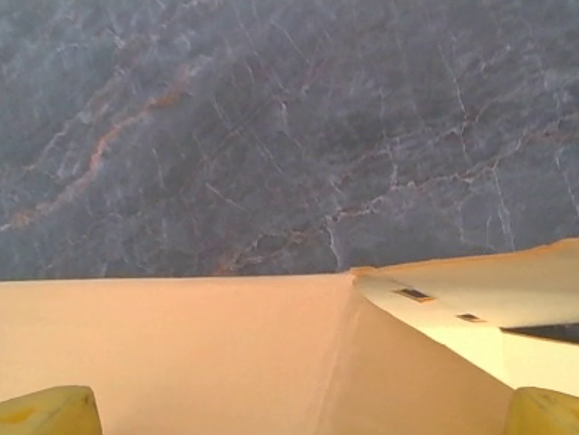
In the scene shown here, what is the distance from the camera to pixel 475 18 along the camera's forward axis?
21.4 centimetres

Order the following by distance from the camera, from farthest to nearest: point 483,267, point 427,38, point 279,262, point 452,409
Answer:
point 279,262 → point 427,38 → point 483,267 → point 452,409

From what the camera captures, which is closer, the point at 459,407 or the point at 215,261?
the point at 459,407

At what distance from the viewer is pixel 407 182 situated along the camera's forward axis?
0.225 m

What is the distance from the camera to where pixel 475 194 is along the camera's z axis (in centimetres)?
21.0

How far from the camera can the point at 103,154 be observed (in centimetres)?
32.3

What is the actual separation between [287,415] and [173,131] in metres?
0.225

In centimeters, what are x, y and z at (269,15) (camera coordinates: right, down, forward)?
(-0.9, -9.6, 26.8)

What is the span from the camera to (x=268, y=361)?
10.0 centimetres

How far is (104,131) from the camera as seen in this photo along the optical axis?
32.4 centimetres

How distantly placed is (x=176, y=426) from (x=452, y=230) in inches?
5.63

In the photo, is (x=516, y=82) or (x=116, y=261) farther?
(x=116, y=261)

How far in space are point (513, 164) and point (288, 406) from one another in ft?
0.477

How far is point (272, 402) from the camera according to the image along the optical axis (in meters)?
0.094

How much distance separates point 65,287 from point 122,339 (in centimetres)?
3.1

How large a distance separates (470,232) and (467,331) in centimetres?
3.6

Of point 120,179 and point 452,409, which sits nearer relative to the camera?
point 452,409

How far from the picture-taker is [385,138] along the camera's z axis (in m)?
0.231

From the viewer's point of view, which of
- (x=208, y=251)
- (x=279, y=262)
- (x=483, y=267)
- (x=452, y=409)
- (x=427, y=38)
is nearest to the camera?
(x=452, y=409)

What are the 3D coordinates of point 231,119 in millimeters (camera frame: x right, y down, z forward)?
(-28, -47, 275)

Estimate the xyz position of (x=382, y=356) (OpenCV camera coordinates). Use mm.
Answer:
(16, 23, 97)

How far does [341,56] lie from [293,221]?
75 millimetres

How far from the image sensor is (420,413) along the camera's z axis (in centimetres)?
9.3
